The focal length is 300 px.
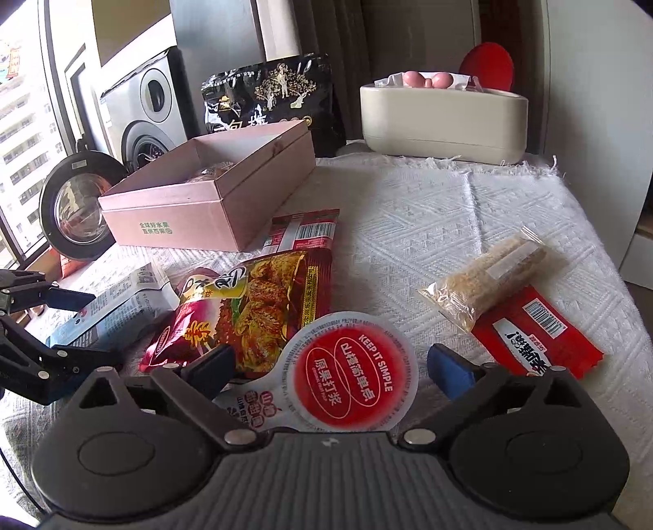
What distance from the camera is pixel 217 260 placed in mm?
249

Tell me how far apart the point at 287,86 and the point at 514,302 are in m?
0.414

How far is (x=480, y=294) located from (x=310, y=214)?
16.7 cm

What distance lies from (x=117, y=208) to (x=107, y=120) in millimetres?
1100

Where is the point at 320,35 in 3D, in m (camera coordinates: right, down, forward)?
(-0.019, -0.480, 0.469)

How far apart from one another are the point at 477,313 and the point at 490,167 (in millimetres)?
273

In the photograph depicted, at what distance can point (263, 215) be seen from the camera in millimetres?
280

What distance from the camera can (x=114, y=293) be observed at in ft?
0.671

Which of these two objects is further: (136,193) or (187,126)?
(187,126)

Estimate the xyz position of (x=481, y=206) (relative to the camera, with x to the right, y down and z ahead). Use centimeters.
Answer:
(14.9, -6.9, 26.8)

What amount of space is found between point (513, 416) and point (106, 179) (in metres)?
1.418

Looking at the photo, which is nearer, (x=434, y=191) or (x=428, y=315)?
(x=428, y=315)

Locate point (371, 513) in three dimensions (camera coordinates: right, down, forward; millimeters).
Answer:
(7, 38, 38)

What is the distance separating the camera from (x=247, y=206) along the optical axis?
10.05 inches

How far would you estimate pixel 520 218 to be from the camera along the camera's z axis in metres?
0.245

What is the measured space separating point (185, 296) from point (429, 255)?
178 mm

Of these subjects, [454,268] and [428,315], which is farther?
[454,268]

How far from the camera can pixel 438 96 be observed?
31.7 centimetres

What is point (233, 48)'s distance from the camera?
0.532 m

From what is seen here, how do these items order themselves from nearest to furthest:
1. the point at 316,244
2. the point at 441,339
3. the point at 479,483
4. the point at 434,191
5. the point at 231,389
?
the point at 479,483
the point at 231,389
the point at 441,339
the point at 316,244
the point at 434,191

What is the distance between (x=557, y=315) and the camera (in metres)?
0.151

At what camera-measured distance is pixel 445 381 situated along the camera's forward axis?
0.107 m

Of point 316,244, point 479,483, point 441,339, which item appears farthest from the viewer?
point 316,244
